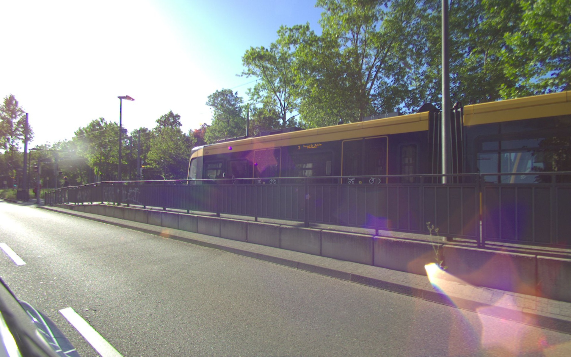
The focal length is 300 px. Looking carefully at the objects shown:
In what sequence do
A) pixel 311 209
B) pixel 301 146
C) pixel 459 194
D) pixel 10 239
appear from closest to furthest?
pixel 459 194 < pixel 311 209 < pixel 10 239 < pixel 301 146

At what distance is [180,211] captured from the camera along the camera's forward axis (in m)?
8.65

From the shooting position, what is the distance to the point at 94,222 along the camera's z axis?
1118cm

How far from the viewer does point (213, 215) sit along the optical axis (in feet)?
25.0

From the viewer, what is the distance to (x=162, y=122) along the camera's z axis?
224 feet

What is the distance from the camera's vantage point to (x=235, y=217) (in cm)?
727

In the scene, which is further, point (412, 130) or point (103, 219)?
point (103, 219)

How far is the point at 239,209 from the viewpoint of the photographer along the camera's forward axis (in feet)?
22.9

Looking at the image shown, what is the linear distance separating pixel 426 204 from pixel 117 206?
1119 centimetres

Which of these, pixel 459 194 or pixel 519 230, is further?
pixel 459 194

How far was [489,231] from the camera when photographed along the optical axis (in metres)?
3.77

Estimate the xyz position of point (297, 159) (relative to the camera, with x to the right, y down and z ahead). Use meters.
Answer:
(0.76, -0.80, 13.70)

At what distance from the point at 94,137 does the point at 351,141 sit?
4831 cm

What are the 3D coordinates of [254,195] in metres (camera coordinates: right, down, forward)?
(-0.61, 0.41, 6.68)

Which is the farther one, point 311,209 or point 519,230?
point 311,209

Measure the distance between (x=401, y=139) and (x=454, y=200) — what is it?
4.46 meters

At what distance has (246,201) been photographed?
6871mm

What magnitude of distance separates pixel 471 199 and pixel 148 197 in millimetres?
9324

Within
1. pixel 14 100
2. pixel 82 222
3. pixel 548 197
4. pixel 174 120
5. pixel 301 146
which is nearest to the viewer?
pixel 548 197

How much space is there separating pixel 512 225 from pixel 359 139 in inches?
223

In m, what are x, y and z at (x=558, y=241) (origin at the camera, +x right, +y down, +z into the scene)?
(3.15, 0.70, 3.37)

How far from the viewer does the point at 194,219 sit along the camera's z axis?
7.96 m

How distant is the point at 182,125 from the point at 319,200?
70.3 metres
